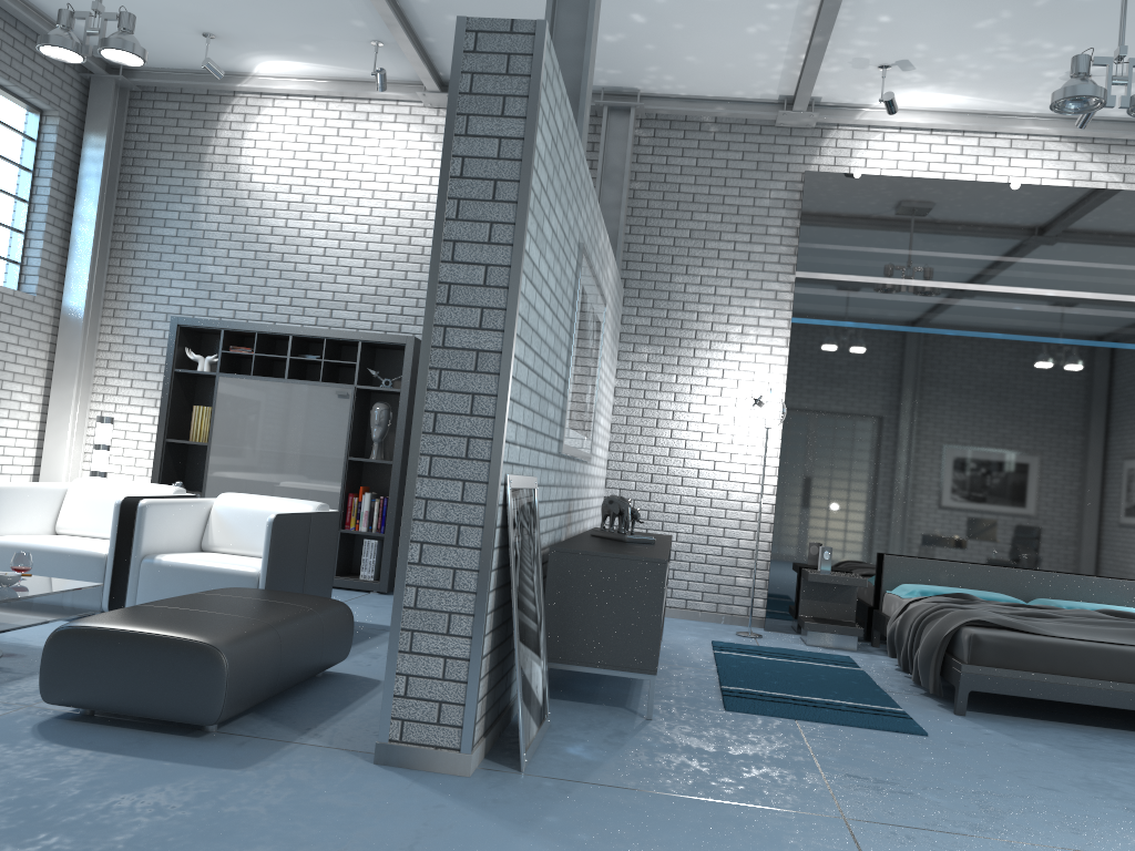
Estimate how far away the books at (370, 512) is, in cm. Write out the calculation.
Edge pixels: (370, 492), (367, 531)
Actual size: about 29.3 cm
Size in the image = sqrt((370 - 367)^2 + (531 - 492)^2) = 39 px
Focal length: about 980 px
Distance = focal length * actual size / size in the image = 980 * 29.3 / 39 = 736.3 cm
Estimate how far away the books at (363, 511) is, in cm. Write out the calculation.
Edge pixels: (365, 486), (362, 531)
Actual size: about 34.3 cm
Size in the image = sqrt((365 - 362)^2 + (531 - 486)^2) = 45 px
Distance = focal length * actual size / size in the image = 980 * 34.3 / 45 = 747.0 cm
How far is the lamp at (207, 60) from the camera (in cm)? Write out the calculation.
Edge pixels: (206, 31), (218, 80)
Actual size: about 37.2 cm
Size in the image = sqrt((218 - 206)^2 + (80 - 31)^2) = 50 px
Distance = focal length * actual size / size in the image = 980 * 37.2 / 50 = 729.1 cm
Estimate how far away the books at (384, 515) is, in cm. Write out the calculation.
Edge pixels: (385, 496), (382, 534)
Actual size: about 28.3 cm
Size in the image = sqrt((385 - 382)^2 + (534 - 496)^2) = 38 px
Distance = focal length * actual size / size in the image = 980 * 28.3 / 38 = 729.8 cm
